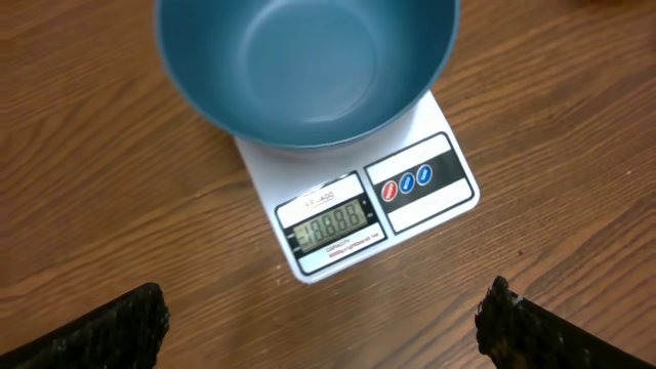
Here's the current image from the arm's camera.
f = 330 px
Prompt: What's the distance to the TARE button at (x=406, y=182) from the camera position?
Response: roughly 248mm

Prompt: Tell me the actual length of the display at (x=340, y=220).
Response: roughly 52mm

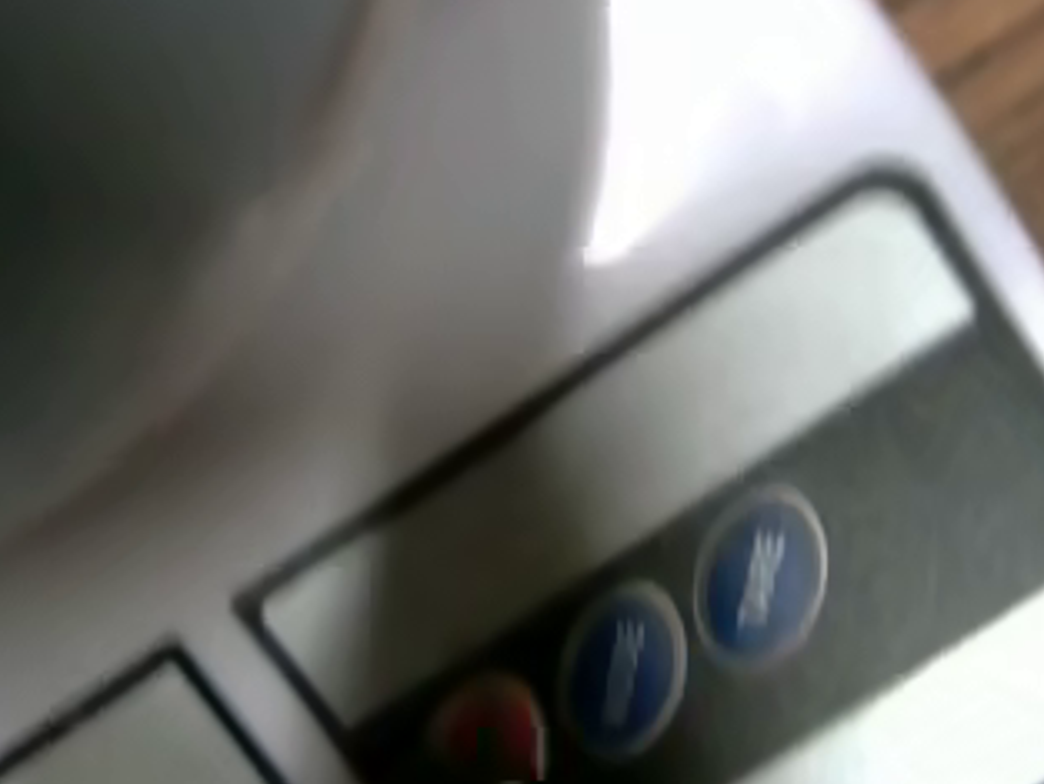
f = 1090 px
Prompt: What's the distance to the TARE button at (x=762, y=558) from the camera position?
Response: roughly 93mm

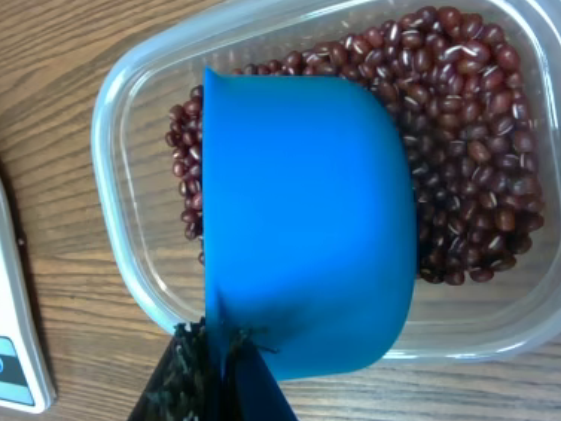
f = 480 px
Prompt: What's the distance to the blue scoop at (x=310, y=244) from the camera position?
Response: roughly 108mm

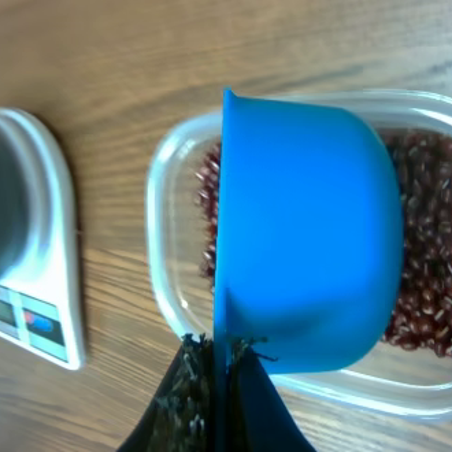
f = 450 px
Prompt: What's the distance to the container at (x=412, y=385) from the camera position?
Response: roughly 168mm

